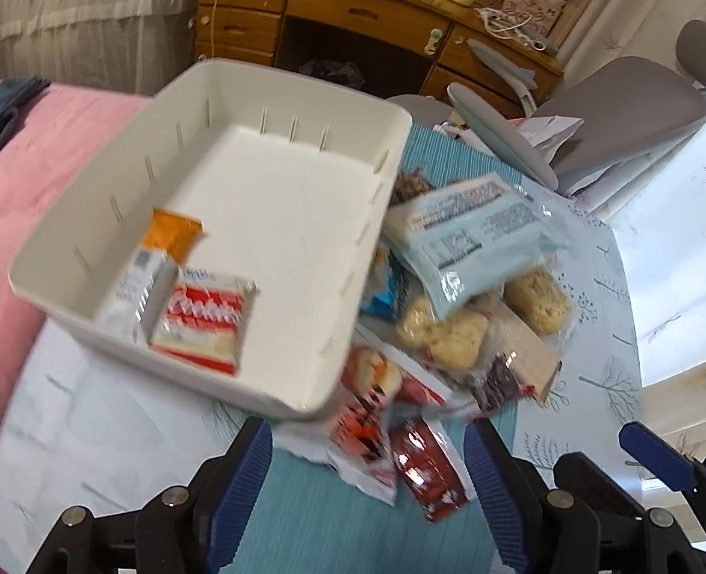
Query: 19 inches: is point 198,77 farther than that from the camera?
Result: No.
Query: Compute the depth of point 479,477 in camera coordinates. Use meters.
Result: Approximately 0.093 meters.
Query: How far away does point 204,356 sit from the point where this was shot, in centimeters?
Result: Approximately 25.9 centimeters.
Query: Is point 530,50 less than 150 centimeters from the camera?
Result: Yes.
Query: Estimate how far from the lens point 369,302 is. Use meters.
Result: Approximately 0.315 meters.
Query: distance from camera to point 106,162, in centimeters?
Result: Approximately 25.5 centimeters.
